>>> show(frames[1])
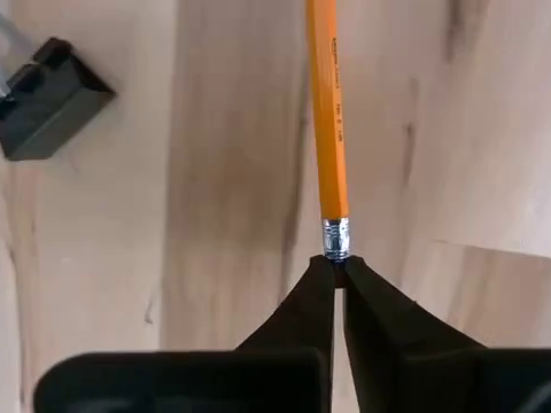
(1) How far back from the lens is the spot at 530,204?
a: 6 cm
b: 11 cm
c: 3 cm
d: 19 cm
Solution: b
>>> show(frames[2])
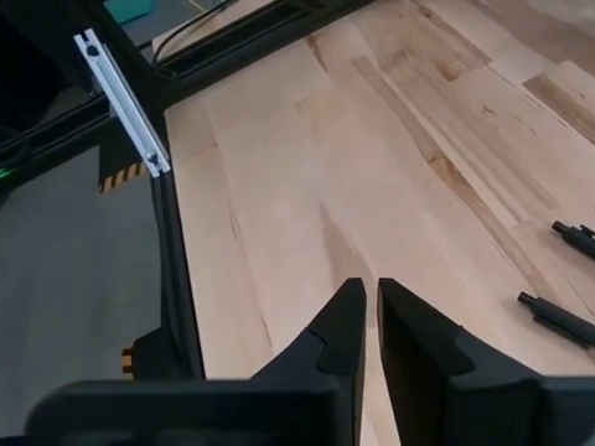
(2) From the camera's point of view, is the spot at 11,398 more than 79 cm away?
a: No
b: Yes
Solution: b
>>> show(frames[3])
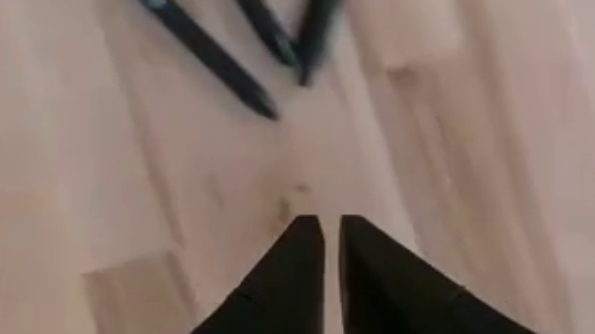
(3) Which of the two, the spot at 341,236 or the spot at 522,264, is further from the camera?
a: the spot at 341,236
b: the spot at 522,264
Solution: b
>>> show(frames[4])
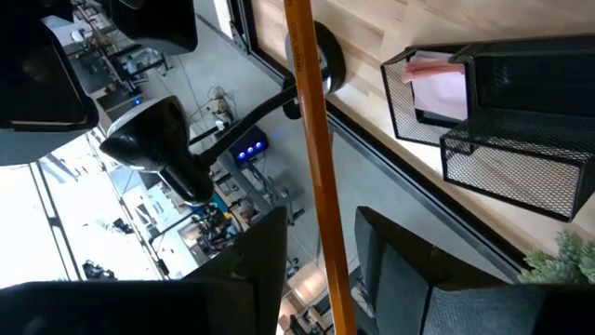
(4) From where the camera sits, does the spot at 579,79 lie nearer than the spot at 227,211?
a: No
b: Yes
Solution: b
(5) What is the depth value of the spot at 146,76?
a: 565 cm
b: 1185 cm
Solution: a
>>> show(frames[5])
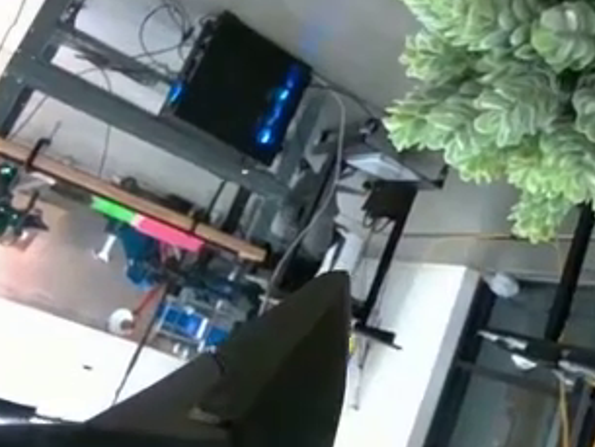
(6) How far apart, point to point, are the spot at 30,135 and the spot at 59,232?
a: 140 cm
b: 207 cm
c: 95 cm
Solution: c
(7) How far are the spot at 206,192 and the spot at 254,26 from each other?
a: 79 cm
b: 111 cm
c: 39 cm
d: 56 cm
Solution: b
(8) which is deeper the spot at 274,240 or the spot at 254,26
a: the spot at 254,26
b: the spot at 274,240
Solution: b
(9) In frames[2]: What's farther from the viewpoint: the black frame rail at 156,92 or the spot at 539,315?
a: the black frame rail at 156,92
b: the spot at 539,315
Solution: a
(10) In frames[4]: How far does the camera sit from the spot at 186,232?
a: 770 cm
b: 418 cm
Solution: b
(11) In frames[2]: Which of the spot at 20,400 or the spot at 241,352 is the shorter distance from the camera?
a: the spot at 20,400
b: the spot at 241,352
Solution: b
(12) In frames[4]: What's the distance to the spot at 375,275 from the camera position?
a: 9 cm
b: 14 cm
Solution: a
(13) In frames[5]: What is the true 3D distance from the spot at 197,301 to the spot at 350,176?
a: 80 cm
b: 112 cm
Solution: b
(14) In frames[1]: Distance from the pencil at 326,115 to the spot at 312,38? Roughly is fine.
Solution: 2 cm.
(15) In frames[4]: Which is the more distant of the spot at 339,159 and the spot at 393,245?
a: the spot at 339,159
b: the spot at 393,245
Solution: a
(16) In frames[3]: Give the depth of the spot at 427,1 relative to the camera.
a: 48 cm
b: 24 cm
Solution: b
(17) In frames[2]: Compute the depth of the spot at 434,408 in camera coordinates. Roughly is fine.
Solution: 6 cm.
